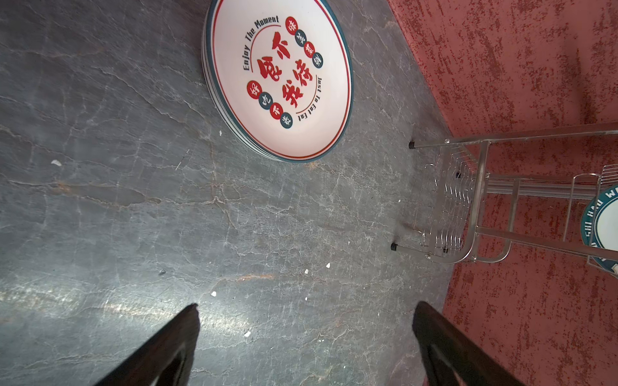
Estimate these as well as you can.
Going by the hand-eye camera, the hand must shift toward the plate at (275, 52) up.
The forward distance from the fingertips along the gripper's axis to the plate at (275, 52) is 23.6 cm.
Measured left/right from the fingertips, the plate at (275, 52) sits 3.7 cm to the left.
